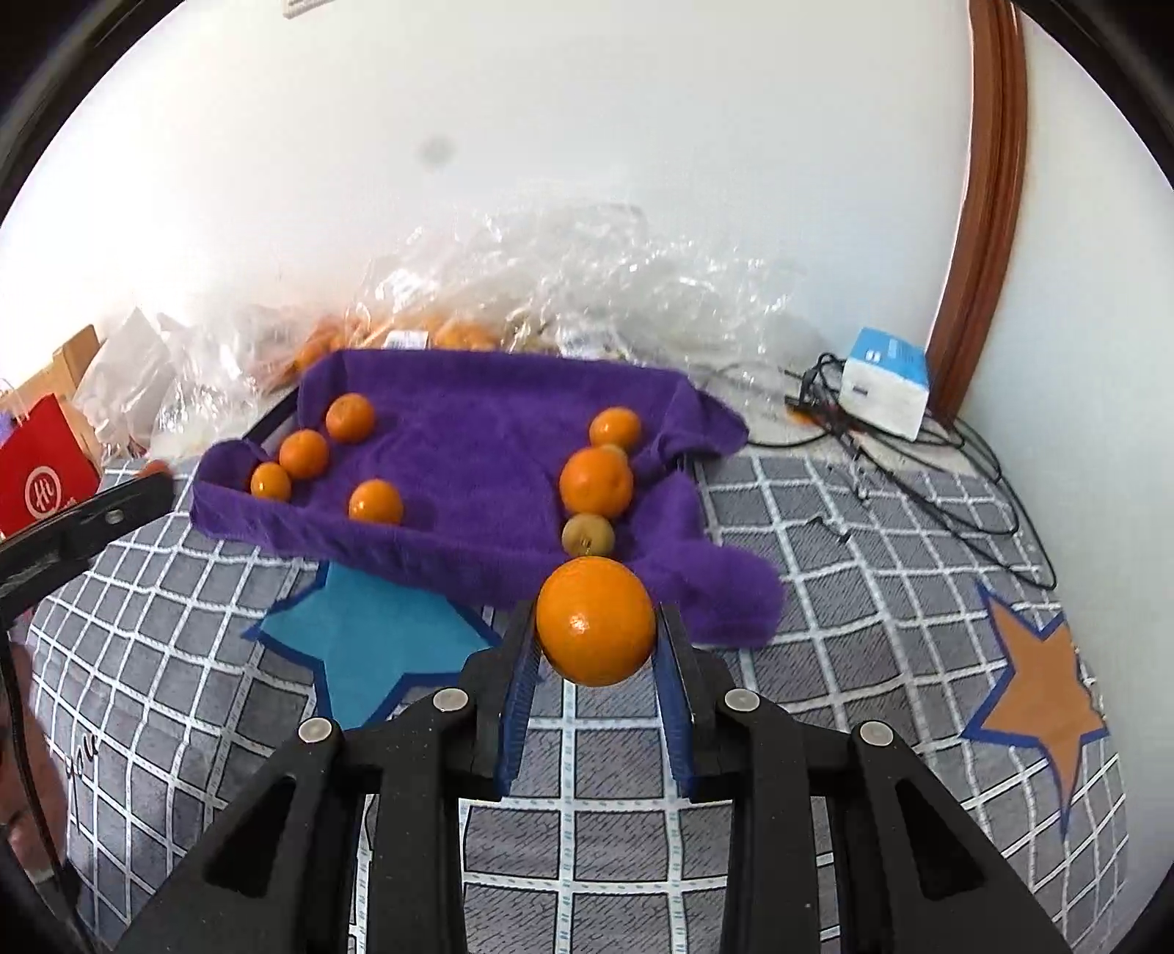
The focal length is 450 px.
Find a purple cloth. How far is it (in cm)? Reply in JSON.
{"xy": [475, 435], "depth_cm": 32.1}
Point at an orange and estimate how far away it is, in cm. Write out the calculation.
Pixel: (593, 610)
Endpoints: (565, 562), (624, 679)
Span in the image = sqrt((624 - 565)^2 + (679 - 562)^2) = 131 px
Physical span: about 3.2 cm
Depth = focal length * physical span / span in the image = 450 * 3.2 / 131 = 11.0 cm
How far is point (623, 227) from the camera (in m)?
0.39
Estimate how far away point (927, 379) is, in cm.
33.2
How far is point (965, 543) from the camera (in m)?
0.26
